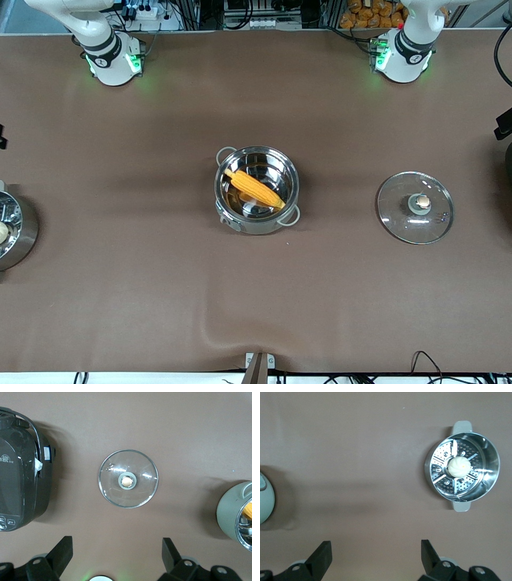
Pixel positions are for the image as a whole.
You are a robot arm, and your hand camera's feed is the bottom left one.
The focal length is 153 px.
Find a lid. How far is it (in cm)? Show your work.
Location: (128, 479)
Opposite edges: (98, 478), (157, 478)
Apparent size = 157 - 98 = 59 px
True size ≈ 24.1 cm
Depth = focal length * true size / apparent size = 153 * 24.1 / 59 = 62.5 cm
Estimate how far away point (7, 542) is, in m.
0.698
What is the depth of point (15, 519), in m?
0.472
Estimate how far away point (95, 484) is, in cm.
63.1
